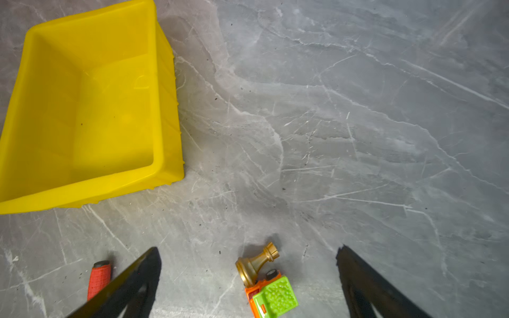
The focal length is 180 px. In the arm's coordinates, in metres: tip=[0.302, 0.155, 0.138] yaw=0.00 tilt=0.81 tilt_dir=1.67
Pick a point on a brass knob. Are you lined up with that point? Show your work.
Brass knob: at (248, 265)
Where the gripper would land, going straight down: (259, 236)
Offset right in the image ≈ -0.010 m
Offset up in the image ≈ -0.024 m
Image right, in the arm's axes = (cos(yaw), sin(yaw)) = (cos(0.00), sin(0.00)) = (1.000, 0.000)
Image up, in the arm's axes = (-sin(yaw), cos(yaw)) = (0.000, 1.000)
Move = offset right × image right + offset up × image up = -0.010 × (1.000, 0.000) + (-0.024) × (0.000, 1.000) = (-0.010, -0.024) m
New position = tip + move = (0.302, 0.155) + (-0.010, -0.024) = (0.292, 0.131) m
Distance to move = √((-0.010)² + (-0.024)²) = 0.026 m
Lined up (within 0.02 m)? 0.026 ≥ 0.02, so no
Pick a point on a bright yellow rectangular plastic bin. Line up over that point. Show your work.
Bright yellow rectangular plastic bin: at (91, 145)
Where the gripper would land, going straight down: (259, 236)
Offset right in the image ≈ -0.246 m
Offset up in the image ≈ 0.117 m
Image right, in the arm's axes = (cos(yaw), sin(yaw)) = (cos(0.00), sin(0.00)) = (1.000, 0.000)
Image up, in the arm's axes = (-sin(yaw), cos(yaw)) = (0.000, 1.000)
Move = offset right × image right + offset up × image up = -0.246 × (1.000, 0.000) + 0.117 × (0.000, 1.000) = (-0.246, 0.117) m
New position = tip + move = (0.302, 0.155) + (-0.246, 0.117) = (0.056, 0.272) m
Distance to move = √((-0.246)² + 0.117²) = 0.272 m
Already lined up (within 0.02 m)? 0.272 ≥ 0.02, so no
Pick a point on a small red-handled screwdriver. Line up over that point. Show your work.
Small red-handled screwdriver: at (101, 269)
Where the gripper would land, going straight down: (259, 236)
Offset right in the image ≈ -0.178 m
Offset up in the image ≈ -0.032 m
Image right, in the arm's axes = (cos(yaw), sin(yaw)) = (cos(0.00), sin(0.00)) = (1.000, 0.000)
Image up, in the arm's axes = (-sin(yaw), cos(yaw)) = (0.000, 1.000)
Move = offset right × image right + offset up × image up = -0.178 × (1.000, 0.000) + (-0.032) × (0.000, 1.000) = (-0.178, -0.032) m
New position = tip + move = (0.302, 0.155) + (-0.178, -0.032) = (0.124, 0.123) m
Distance to move = √((-0.178)² + (-0.032)²) = 0.181 m
Already lined up (within 0.02 m)? 0.181 ≥ 0.02, so no
